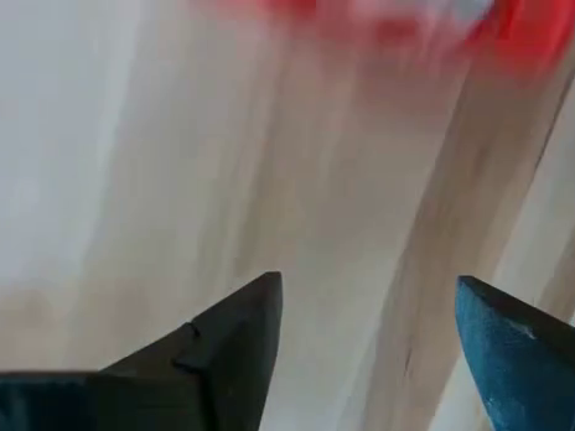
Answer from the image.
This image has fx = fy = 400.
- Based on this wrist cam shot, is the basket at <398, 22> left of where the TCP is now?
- no
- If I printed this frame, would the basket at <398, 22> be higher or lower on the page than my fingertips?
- The basket at <398, 22> is higher in the frame.
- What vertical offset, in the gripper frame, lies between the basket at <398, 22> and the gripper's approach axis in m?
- Target offset 0.077 meters up.
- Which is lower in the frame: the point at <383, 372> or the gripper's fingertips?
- In the frame, the point at <383, 372> appears lower than the gripper's fingertips.
